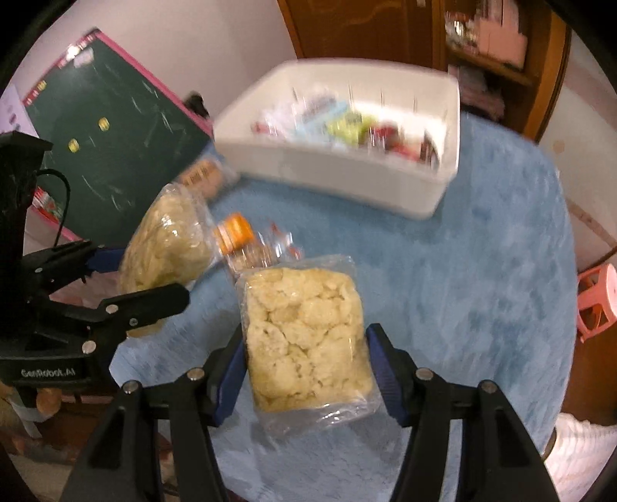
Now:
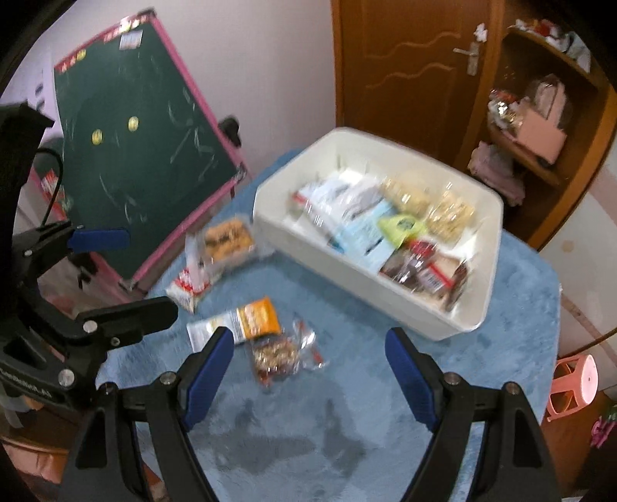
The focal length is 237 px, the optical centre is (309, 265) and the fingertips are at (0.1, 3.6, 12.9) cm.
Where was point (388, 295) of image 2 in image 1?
[354, 170]
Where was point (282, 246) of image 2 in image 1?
[245, 164]
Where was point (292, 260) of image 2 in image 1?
[258, 179]
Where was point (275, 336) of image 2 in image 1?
[249, 245]
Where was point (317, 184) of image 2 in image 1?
[274, 110]
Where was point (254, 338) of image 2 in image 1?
[230, 252]
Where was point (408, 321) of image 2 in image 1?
[382, 195]
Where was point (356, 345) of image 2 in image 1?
[334, 234]
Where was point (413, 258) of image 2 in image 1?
[375, 141]
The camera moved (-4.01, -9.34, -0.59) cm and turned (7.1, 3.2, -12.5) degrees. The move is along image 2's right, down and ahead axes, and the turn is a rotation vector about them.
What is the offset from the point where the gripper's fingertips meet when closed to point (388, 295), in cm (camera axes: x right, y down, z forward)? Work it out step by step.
Match in image 1: (354, 170)
Lens distortion: too large to triangulate
Depth ~ 24.0 cm
Right of the camera ~ 8.5 cm
Down from the camera ~ 3.2 cm
From the fingertips = (right, down, depth) - fingertips = (8.5, 3.2, 24.0) - (0.1, 3.6, 12.9) = (8.4, -0.4, 11.1) cm
Between the fingers? no
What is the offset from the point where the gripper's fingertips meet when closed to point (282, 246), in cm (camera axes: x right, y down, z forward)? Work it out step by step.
Match in image 1: (245, 164)
Lens distortion: too large to triangulate
Depth ~ 32.2 cm
Right of the camera = (x - centre x) * depth / focal length = (282 - 309) * 32.2 / 237 = -3.7 cm
Down from the camera = (y - centre y) * depth / focal length = (246 - 265) * 32.2 / 237 = -2.6 cm
From the fingertips = (right, down, depth) - fingertips = (-3.7, -2.6, 32.2) - (0.1, 3.6, 12.9) = (-3.8, -6.2, 19.3) cm
Between the fingers? no
